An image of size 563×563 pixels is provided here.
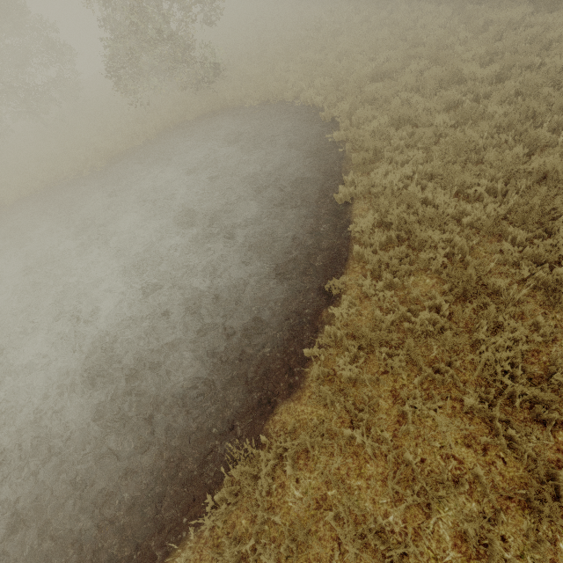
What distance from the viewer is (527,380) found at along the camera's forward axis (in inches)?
160

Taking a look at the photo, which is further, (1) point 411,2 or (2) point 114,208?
(1) point 411,2

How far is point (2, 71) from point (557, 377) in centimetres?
3139

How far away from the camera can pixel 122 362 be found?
6570 mm

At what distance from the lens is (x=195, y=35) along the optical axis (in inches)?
1065

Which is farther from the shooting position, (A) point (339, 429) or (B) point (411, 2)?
(B) point (411, 2)

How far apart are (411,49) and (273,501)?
575 inches

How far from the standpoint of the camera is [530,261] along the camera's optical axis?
500 cm

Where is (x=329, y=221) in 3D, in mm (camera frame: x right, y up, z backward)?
(1240, 1559, -7281)

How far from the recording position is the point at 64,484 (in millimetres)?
5219

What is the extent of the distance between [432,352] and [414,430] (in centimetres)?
128

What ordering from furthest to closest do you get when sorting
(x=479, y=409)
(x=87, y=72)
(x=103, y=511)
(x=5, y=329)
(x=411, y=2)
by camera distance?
1. (x=87, y=72)
2. (x=411, y=2)
3. (x=5, y=329)
4. (x=103, y=511)
5. (x=479, y=409)

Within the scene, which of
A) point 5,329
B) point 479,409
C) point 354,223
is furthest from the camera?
point 5,329

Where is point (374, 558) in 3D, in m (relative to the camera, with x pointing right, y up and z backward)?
(1.14, -3.40, -3.46)

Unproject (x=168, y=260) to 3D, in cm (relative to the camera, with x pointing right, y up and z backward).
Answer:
(-337, 62, -839)

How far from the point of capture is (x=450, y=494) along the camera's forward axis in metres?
3.32

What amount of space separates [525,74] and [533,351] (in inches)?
339

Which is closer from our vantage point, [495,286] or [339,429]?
[339,429]

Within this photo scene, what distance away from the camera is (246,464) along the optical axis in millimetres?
4488

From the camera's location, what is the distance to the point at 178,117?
15188 mm

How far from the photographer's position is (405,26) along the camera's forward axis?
12312 millimetres

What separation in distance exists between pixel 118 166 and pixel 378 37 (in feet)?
45.7

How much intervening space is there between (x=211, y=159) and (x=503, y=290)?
10.8 meters
